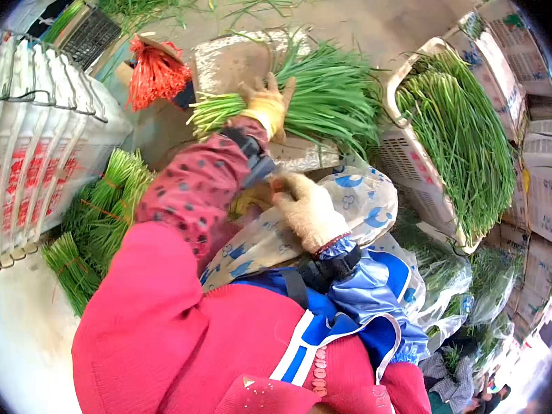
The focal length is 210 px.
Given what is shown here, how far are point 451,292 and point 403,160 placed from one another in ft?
1.538

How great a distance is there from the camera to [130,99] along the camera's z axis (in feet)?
1.700

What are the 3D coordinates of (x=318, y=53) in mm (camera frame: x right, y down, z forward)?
(121, -422, 462)

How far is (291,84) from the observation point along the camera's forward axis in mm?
393

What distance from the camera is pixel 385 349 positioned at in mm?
179

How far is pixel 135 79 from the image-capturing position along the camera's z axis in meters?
0.475

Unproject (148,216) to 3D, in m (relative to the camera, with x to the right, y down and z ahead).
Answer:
(-0.141, 0.010, 0.204)

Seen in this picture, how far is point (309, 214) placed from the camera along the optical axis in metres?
0.300

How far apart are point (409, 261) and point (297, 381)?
23.56 inches

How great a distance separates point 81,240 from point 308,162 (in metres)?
0.947

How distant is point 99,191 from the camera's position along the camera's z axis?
59.8 cm

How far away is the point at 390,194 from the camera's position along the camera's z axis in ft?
1.201

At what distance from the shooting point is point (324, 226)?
0.994ft

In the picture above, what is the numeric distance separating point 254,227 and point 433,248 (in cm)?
77.0

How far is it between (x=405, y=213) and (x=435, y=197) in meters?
0.371

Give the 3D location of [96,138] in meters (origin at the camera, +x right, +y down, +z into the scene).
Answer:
(-0.670, -0.265, 0.555)

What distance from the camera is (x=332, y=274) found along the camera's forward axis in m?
0.299
